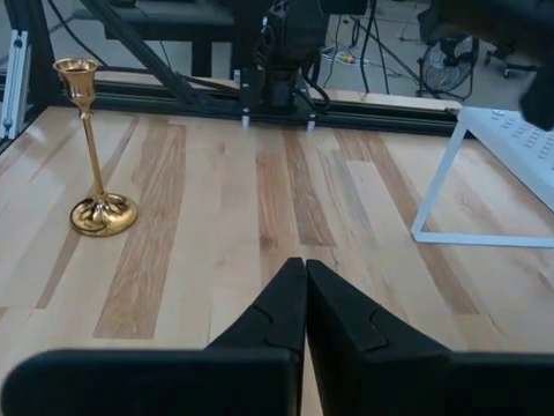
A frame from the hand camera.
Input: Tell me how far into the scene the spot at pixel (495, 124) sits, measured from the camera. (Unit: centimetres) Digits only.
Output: 31.3
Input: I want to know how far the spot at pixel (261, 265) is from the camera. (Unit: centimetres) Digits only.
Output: 36.2
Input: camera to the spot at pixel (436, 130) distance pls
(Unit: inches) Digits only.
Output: 25.7
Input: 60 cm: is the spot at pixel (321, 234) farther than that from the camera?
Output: No
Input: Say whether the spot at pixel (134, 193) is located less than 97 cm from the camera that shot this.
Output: Yes
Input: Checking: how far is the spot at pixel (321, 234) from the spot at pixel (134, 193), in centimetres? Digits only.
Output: 21.6
